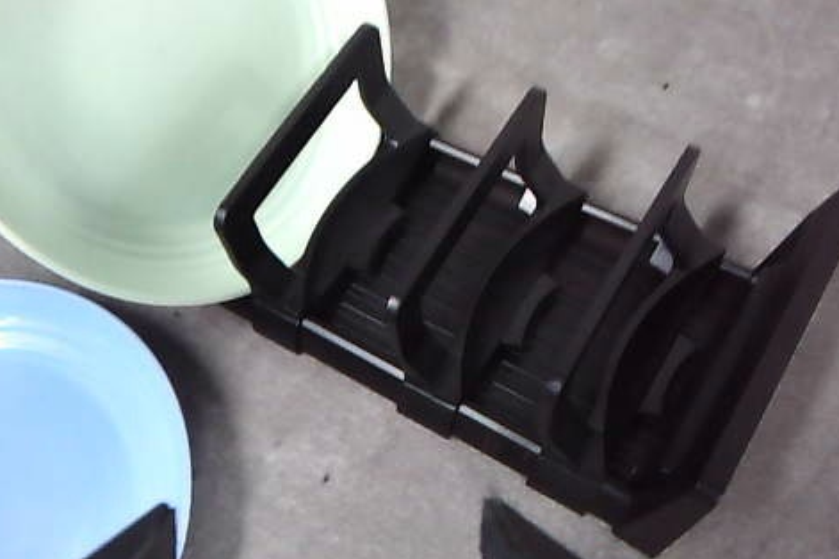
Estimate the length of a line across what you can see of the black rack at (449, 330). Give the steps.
Real size: about 18.1 cm
Opposite edges: (277, 132), (777, 382)
Size in pixels = sqrt((777 - 277)^2 + (382 - 132)^2) = 559 px
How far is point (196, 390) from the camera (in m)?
0.339
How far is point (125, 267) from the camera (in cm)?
30.0
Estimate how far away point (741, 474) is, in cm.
29.6
